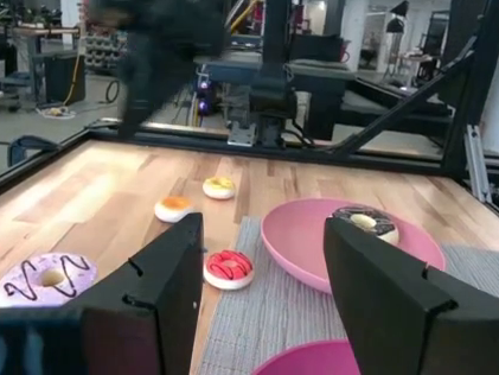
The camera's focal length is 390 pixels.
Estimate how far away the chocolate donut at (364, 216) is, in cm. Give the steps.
Real span ≈ 7.1 cm
Opposite edges: (344, 208), (399, 233)
Span in the image = sqrt((399 - 344)^2 + (233 - 208)^2) = 60 px
Distance = focal length * real span / span in the image = 390 * 7.1 / 60 = 46.1 cm
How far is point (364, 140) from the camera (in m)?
0.756
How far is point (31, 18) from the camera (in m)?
3.913
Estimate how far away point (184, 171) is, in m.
0.655
